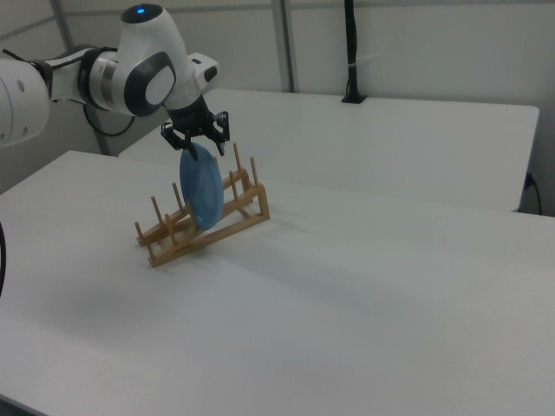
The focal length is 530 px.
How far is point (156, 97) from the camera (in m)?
0.851
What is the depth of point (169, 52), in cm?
87.0
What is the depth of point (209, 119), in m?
1.032
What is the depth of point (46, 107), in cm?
66.9
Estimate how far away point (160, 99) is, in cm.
86.0
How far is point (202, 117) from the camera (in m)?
1.009
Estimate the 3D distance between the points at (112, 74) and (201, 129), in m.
0.249
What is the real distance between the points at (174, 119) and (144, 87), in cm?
17.6
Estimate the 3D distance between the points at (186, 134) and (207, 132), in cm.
4.4
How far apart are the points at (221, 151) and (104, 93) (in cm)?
31.9
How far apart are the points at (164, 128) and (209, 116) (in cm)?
9.9
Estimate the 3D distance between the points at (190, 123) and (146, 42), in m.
0.201
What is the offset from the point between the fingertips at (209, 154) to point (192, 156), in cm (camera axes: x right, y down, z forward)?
-3.3, 0.5, -1.5
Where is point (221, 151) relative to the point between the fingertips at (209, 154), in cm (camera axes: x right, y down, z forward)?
2.8, -0.5, -2.3
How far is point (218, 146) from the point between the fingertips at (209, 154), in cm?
4.5
